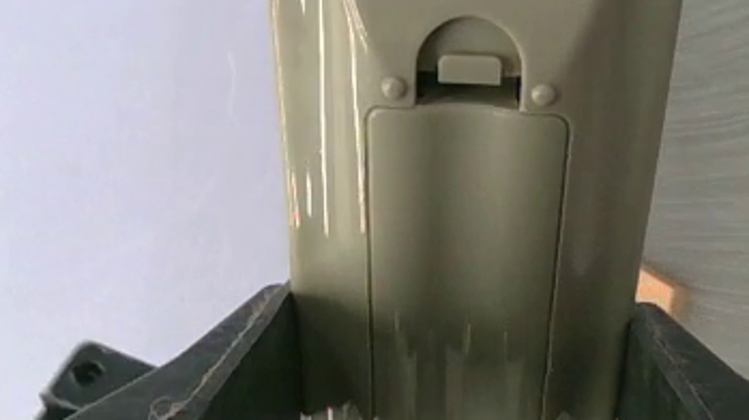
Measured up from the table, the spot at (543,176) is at 34 centimetres.
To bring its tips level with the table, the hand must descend 33 centimetres.
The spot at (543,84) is 34 centimetres above the table.
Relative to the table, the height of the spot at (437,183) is 35 centimetres.
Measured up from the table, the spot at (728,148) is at 0 centimetres.
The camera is 39 centimetres above the table.
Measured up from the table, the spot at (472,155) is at 34 centimetres.
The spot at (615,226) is 32 centimetres above the table.
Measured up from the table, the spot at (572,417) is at 32 centimetres.
